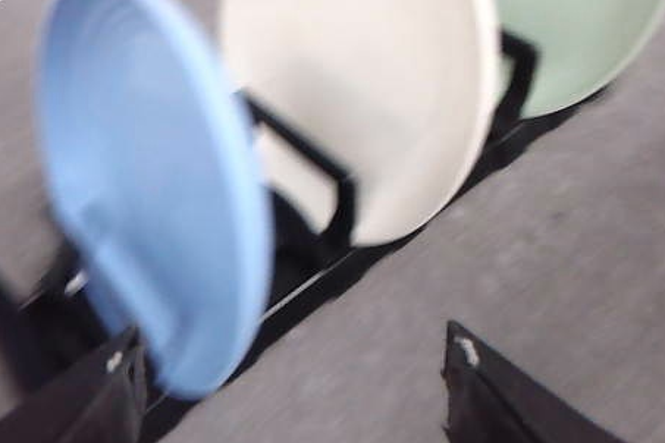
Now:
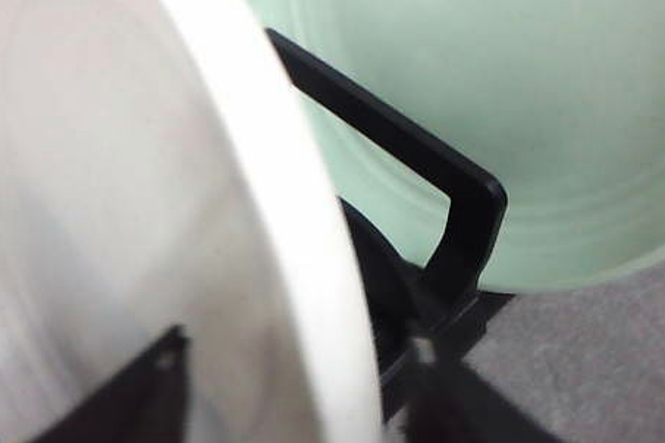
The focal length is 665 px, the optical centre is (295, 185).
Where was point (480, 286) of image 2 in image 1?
[522, 116]
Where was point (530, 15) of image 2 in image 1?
out of view
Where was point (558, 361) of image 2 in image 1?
[566, 163]
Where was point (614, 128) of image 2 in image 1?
[589, 27]
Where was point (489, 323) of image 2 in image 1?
[527, 148]
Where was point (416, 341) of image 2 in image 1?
on the gripper
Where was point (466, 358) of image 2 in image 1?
[514, 164]
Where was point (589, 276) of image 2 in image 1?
[577, 98]
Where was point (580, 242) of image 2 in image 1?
[573, 85]
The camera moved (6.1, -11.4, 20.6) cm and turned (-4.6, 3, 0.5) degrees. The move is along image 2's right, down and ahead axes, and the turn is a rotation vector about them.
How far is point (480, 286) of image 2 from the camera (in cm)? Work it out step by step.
In image 1: (522, 116)
Lens distortion: small
Corrected for the turn = (522, 116) rotated by (4.6, -3, -0.5) degrees = (485, 61)
Parallax in y = 61 - 286 = -225 px
Pixels from centre = 61 - 185 = -124 px
Depth = (focal length · move down - pixels from centre · move ahead) / parallax = (665 · (-11.4) - (-124) · 20.6) / (-225) = (-7581 - (-2554.4)) / (-225) = -5026.6 / (-225) = 22.3 cm
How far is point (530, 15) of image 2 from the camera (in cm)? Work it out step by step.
In image 1: out of view, so can't triangulate
Estimated depth ≈ 21.6 cm
